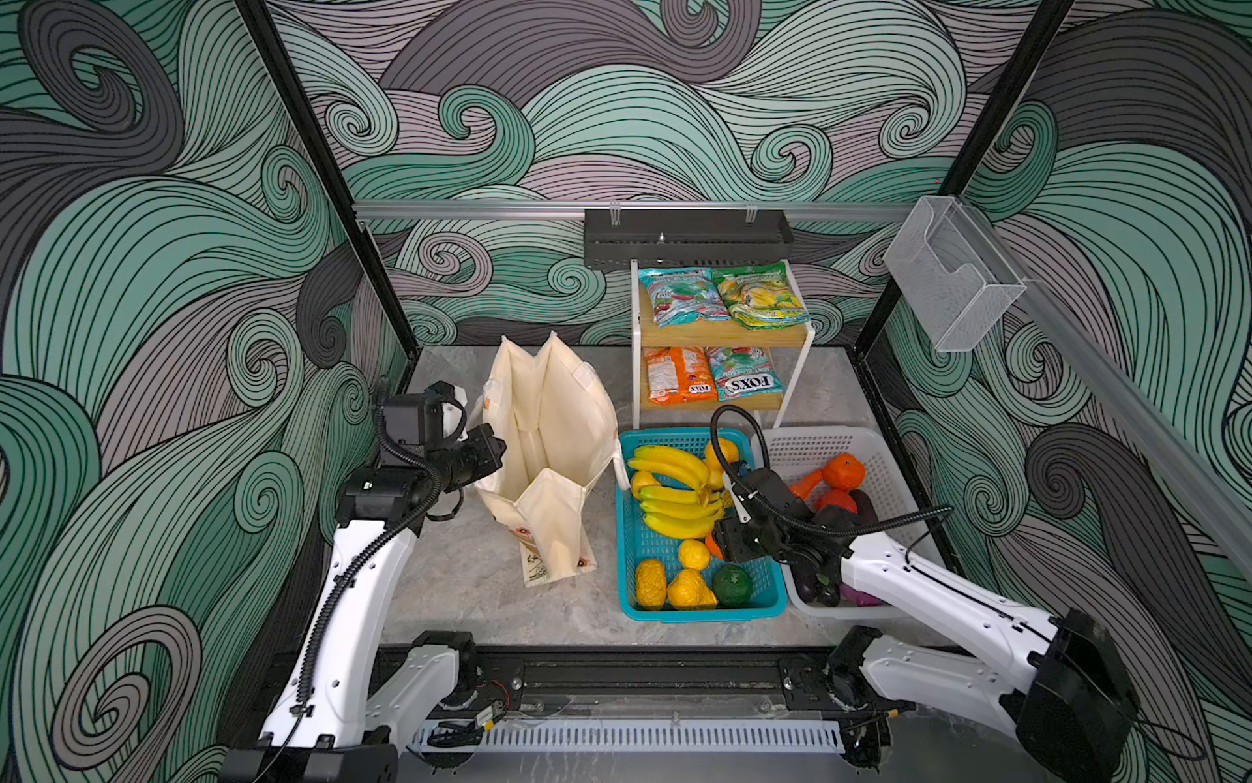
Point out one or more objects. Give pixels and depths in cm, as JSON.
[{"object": "blue-red candy bag", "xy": [675, 296], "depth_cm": 79.2}, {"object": "purple eggplant", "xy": [800, 566], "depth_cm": 58.3}, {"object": "green Fox's candy bag", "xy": [739, 370], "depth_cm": 93.0}, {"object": "orange candy bag", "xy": [675, 374], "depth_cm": 93.4}, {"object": "green-yellow candy bag", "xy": [758, 298], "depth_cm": 79.3}, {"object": "yellow corn cob", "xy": [651, 582], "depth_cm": 80.8}]
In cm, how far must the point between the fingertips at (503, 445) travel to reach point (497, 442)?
2.0
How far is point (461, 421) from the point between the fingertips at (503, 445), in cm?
14.2
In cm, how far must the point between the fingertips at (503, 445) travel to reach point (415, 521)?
28.7
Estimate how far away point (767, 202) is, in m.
0.968
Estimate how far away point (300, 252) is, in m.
0.852
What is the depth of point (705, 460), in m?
0.935
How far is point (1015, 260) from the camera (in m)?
0.789
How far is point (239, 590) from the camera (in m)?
0.715
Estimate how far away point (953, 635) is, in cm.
47.3
